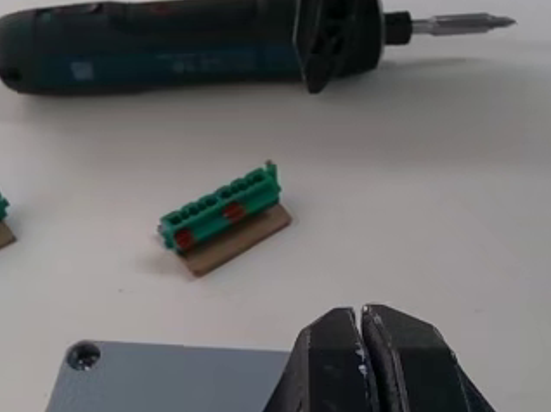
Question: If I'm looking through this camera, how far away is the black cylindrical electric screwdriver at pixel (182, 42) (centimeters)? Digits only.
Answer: 30.3

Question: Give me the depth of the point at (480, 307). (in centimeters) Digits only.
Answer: 23.2

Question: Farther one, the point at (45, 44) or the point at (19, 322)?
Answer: point at (45, 44)

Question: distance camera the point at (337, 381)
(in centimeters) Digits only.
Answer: 7.0

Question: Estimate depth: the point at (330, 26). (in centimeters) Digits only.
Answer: 28.6

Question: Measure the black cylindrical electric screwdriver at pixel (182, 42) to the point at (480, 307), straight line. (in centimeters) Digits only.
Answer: 16.9

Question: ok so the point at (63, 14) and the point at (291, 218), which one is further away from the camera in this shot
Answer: point at (63, 14)

